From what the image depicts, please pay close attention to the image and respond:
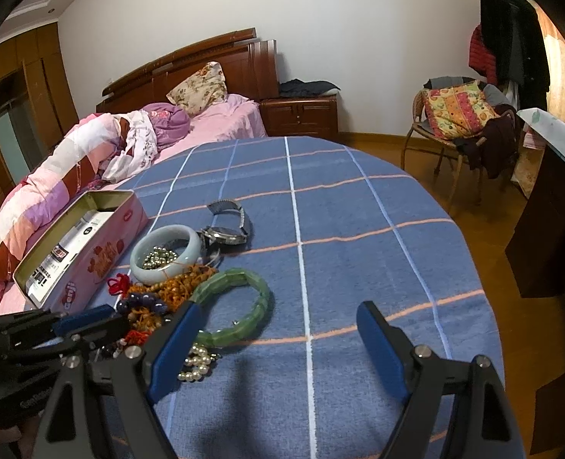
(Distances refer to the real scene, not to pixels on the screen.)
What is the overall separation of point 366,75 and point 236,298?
6.521 ft

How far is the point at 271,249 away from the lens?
0.709 ft

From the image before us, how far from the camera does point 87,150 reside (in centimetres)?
70.0

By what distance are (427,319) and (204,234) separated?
0.201m

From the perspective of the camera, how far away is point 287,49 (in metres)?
1.473

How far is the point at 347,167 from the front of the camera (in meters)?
0.300

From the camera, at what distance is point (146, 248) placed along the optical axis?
8.11 inches

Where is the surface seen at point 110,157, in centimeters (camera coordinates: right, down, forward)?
(-78.9, -34.9, 83.7)

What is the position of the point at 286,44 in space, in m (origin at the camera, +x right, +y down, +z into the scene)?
(0.043, -1.479, 1.441)

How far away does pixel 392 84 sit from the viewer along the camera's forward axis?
1.498 meters

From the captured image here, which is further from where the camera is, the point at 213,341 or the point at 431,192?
the point at 431,192

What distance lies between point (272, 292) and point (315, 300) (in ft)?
0.113

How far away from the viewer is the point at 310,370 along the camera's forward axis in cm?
12.7

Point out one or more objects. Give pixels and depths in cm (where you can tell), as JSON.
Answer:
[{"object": "dark cabinet", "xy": [552, 225]}, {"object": "green stone bracelet", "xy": [242, 306]}, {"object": "blue checked tablecloth", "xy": [361, 225], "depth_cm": 21.9}, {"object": "patterned cushion", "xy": [460, 110]}, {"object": "watch", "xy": [226, 225]}]

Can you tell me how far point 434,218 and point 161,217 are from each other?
1.076 ft

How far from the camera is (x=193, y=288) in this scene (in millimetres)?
169

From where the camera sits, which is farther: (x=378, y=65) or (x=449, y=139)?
(x=378, y=65)

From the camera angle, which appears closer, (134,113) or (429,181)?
(134,113)
